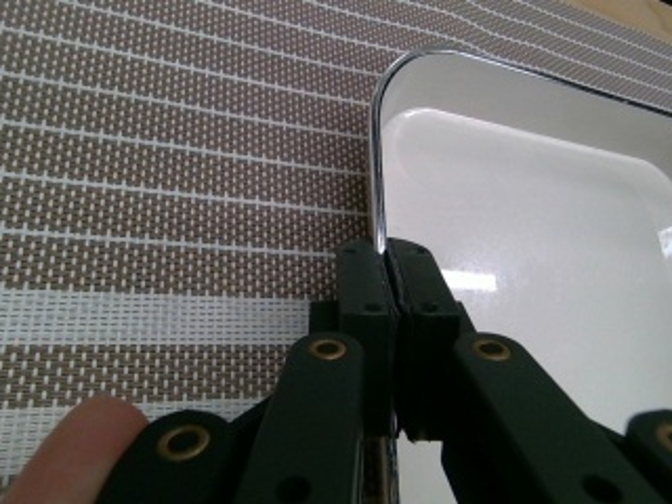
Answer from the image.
> How far away does the tray at x=544, y=242 sit from the point where this was shot? No need to be exact.
Roughly 0.15m
> Could you estimate how far the surface at x=148, y=225 is from the camera? No need to be exact.
Roughly 0.11m
> How far away does the surface at x=580, y=322 sit from the point where this was shot? No need to be exact.
Roughly 0.15m
> Measure the surface at x=414, y=236 to the tray at x=544, y=242, straight line. No need to be exact.
Roughly 0.06m
> Tell me how far into the scene the surface at x=131, y=55 sits, measured from the camera. No need to be exact.
Roughly 0.12m
> the camera and the surface at x=32, y=414 more than 0.04m apart? Return a boolean.
True
> What's the as-the-crow-flies distance from the surface at x=131, y=55 to the surface at x=32, y=414? No need to be exact.
Roughly 0.09m
> How far away does the surface at x=429, y=114 sit from the point where this was shot? No need to be exact.
Roughly 0.16m
